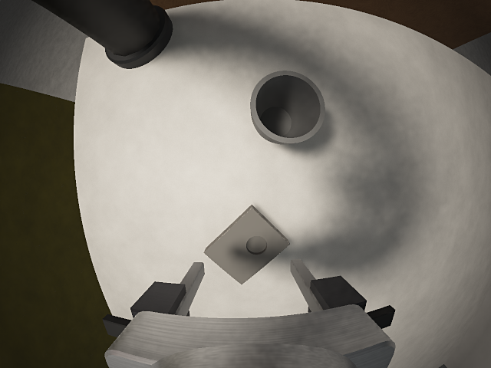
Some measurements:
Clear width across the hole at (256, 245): 0.9 inches
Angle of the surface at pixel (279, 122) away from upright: 90 degrees
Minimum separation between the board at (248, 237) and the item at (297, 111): 2.6 inches
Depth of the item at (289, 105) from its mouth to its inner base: 2.7 inches
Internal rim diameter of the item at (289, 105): 1.8 inches
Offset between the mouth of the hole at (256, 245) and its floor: 0.2 inches
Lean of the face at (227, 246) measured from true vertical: 90 degrees
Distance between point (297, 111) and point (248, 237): 5.2 inches
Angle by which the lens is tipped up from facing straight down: 7 degrees
